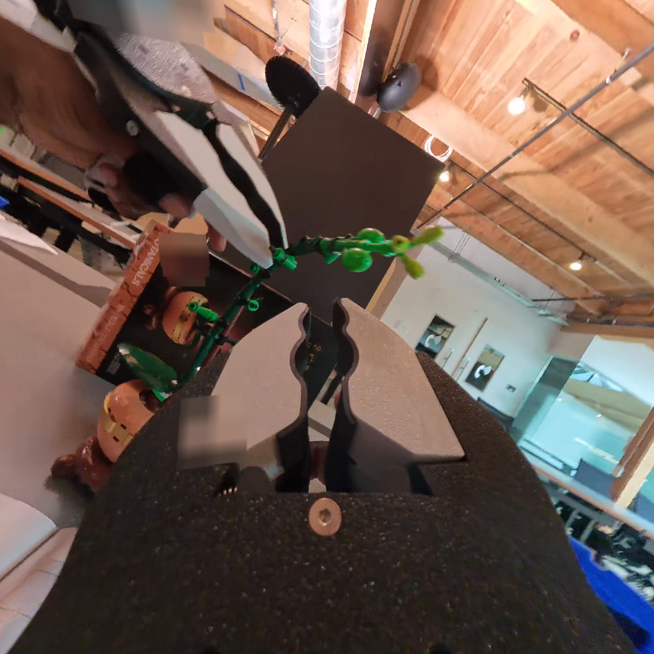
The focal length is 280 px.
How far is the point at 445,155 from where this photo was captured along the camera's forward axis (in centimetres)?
301.0

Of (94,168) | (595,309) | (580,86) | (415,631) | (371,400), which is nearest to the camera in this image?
(415,631)

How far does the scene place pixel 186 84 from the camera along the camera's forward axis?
6.28 inches

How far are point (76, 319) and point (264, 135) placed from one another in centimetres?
535.6

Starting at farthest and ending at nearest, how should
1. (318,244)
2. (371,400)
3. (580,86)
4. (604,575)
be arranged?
(580,86) → (604,575) → (318,244) → (371,400)

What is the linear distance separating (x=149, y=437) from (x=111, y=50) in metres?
0.17

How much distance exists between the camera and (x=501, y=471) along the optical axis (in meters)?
0.06

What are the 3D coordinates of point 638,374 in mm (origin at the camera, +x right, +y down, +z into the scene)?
(5036, 764, 4450)

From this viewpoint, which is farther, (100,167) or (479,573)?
(100,167)

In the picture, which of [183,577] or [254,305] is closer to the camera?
[183,577]

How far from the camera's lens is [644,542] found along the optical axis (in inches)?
82.57

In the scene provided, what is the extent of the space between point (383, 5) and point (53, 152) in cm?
216.9

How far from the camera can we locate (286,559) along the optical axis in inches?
1.74

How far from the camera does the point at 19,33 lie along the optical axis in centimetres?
13.6

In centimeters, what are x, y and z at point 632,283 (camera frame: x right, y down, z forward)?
(422.2, -60.6, 379.9)

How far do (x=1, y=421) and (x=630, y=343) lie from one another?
611.3 centimetres

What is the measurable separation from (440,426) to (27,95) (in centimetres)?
24.5

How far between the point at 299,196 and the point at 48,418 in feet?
1.43

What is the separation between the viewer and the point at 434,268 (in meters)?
4.88

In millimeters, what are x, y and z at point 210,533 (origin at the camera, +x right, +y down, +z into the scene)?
(-20, 35, 47)

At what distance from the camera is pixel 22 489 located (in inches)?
6.93

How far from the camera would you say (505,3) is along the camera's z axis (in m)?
1.96

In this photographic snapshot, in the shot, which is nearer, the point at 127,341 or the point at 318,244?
the point at 318,244
